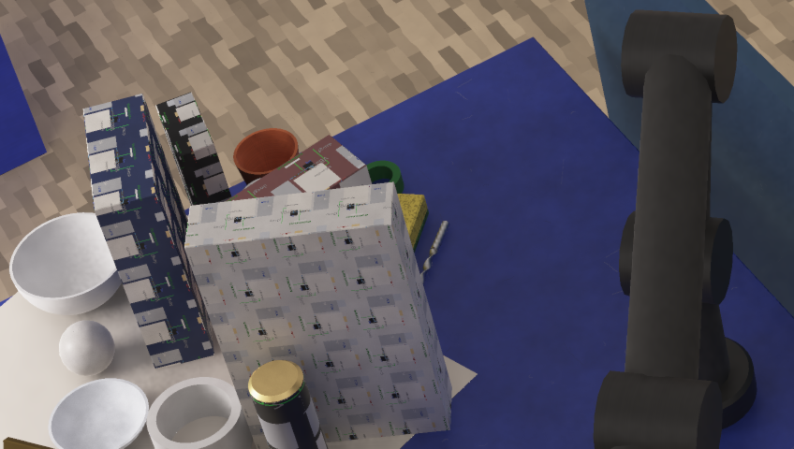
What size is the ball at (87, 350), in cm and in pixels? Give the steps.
Real span ≈ 5.6 cm
Opposite edges: (87, 320), (87, 375)
Span in pixels = 375 - 320 = 55 px
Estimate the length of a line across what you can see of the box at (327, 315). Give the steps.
Real span ≈ 20.0 cm
Opposite edges: (220, 346), (423, 288)
Span in pixels = √((423 - 220)² + (346 - 288)²) = 211 px
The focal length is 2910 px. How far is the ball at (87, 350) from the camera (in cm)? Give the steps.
Distance from the camera = focal length × real span / span in pixels = 2910 × 5.6 / 55 = 296.3 cm
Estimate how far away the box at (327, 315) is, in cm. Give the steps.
Distance from the camera = focal length × real span / span in pixels = 2910 × 20.0 / 211 = 275.8 cm
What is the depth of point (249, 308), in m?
2.706
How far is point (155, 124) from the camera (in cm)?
459.6
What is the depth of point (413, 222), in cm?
299.4
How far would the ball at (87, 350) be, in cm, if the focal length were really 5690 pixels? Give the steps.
Distance from the camera = focal length × real span / span in pixels = 5690 × 5.6 / 55 = 579.3 cm
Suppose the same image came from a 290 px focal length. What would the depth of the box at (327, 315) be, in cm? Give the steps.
Distance from the camera = focal length × real span / span in pixels = 290 × 20.0 / 211 = 27.5 cm
